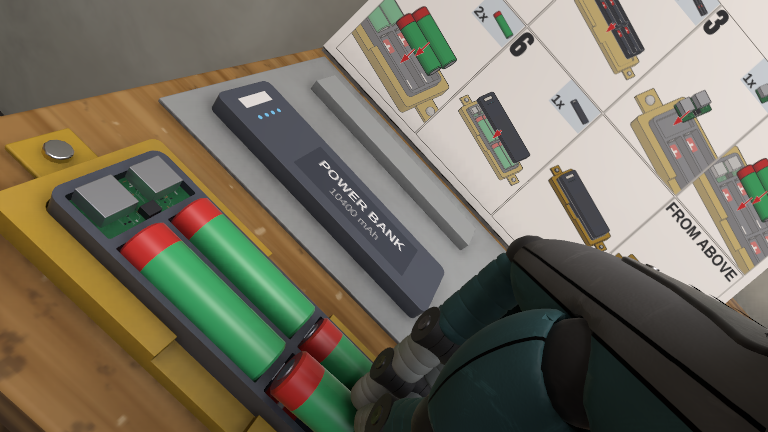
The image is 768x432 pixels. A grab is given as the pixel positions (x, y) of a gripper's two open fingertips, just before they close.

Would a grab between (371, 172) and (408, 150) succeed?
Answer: Yes

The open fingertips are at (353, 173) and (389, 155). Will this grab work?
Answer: No

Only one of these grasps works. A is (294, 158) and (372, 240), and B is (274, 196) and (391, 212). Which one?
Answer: B

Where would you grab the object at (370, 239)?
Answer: [[281, 215], [367, 180]]

